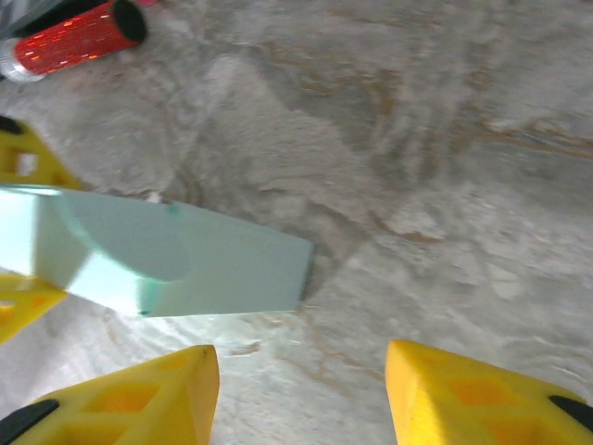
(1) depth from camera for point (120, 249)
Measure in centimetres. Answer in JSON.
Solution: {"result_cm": 11}
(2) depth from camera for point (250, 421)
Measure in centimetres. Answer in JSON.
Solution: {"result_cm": 21}
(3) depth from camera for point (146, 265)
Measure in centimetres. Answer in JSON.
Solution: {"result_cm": 11}
